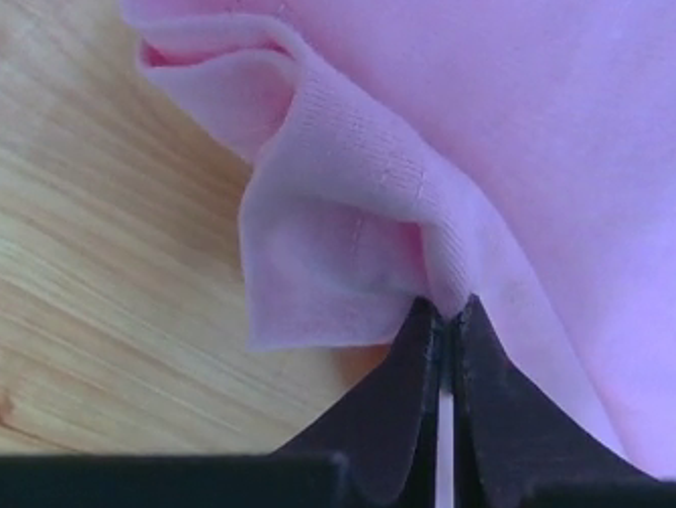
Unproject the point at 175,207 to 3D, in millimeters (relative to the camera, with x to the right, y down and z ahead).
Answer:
(-29, -9, 151)

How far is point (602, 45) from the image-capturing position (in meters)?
0.151

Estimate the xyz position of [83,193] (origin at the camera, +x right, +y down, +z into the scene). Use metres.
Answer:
(-0.044, -0.011, 0.147)

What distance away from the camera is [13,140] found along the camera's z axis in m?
0.140

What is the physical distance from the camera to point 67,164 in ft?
0.472

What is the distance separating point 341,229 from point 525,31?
0.052 meters

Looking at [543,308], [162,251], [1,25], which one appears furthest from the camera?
[543,308]

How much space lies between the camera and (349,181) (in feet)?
0.453

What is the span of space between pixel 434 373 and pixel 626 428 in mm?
115

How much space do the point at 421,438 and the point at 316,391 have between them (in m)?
0.091

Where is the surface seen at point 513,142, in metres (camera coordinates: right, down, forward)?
(0.036, -0.023, 0.157)

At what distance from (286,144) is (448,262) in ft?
0.120

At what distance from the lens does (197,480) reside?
3.5cm

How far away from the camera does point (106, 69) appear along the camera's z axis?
0.137 metres

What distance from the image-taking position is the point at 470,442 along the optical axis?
0.273ft

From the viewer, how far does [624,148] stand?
0.162 metres

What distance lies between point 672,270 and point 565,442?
115 millimetres

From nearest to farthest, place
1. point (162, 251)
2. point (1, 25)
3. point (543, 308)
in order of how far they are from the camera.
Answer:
point (1, 25)
point (162, 251)
point (543, 308)

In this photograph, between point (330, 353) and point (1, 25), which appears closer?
point (1, 25)

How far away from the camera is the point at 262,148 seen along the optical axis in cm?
13.8

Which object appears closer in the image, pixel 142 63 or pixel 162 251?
pixel 142 63

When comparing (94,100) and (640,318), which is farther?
(640,318)

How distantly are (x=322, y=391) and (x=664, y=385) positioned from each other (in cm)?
9.0
